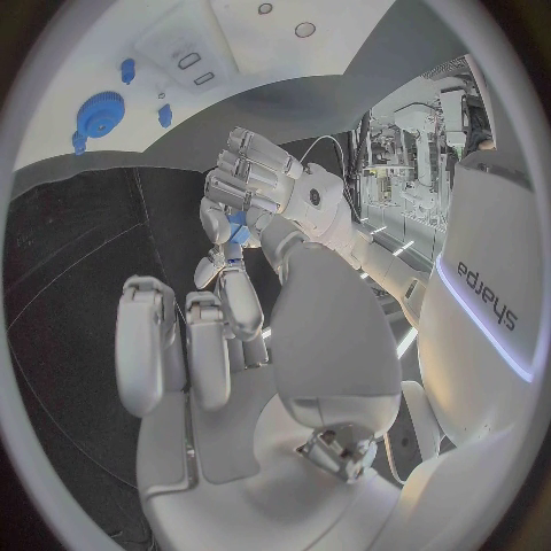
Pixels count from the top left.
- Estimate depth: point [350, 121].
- It's roughly 14.0 inches from the lens.
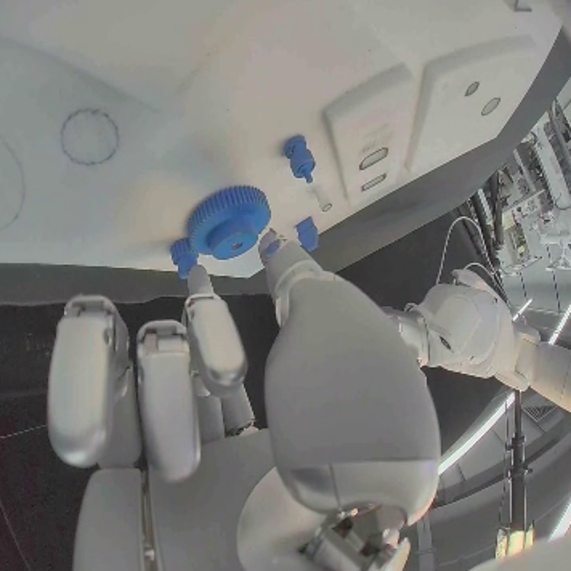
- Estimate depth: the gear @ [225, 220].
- It's roughly 5.3 inches from the lens.
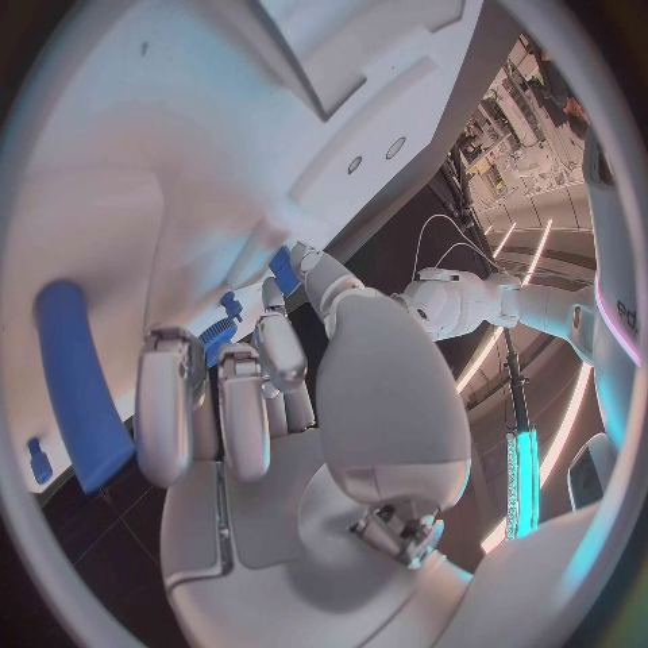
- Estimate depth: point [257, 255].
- It's roughly 4.5 inches from the lens.
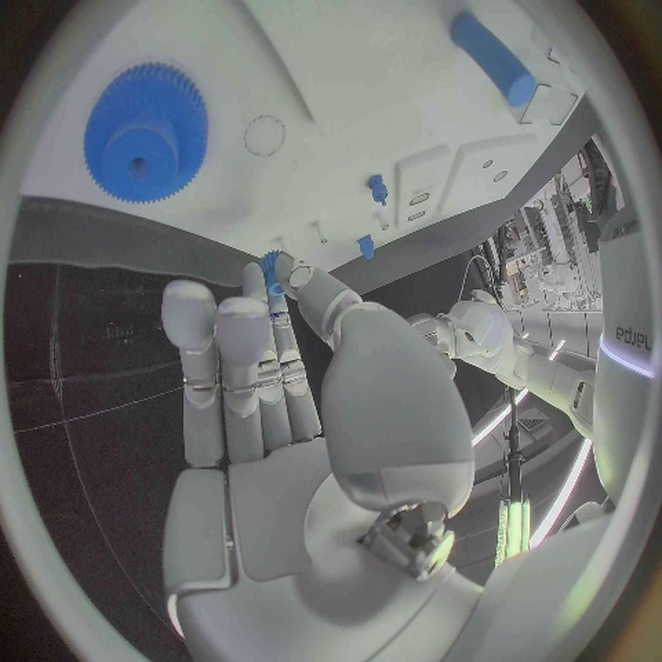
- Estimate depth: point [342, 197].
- It's roughly 6.1 inches from the lens.
